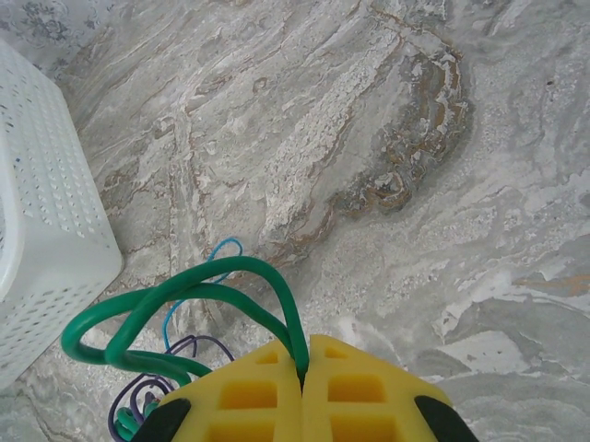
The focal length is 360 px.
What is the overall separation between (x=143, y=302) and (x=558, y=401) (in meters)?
0.178

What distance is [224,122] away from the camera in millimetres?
289

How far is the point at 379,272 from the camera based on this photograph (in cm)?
20.4

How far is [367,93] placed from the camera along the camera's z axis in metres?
0.233

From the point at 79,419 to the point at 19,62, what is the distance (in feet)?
1.117

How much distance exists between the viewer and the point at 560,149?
0.573 ft

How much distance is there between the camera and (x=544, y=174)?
6.92 inches

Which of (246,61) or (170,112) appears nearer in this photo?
(246,61)

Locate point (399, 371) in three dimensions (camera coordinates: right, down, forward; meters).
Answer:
(0.021, 0.030, 0.072)

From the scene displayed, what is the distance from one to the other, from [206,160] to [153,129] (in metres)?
0.081

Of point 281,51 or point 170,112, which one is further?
point 170,112

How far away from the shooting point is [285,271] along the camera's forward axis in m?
0.233

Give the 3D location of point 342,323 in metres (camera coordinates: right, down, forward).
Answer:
(0.027, 0.059, 0.208)

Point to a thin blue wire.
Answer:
(241, 247)

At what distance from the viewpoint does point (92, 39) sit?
423mm

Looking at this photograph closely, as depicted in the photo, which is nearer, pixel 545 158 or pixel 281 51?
pixel 545 158

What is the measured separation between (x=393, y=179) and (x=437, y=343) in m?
0.093

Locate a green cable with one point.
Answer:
[189,293]

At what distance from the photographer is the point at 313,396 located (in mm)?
64
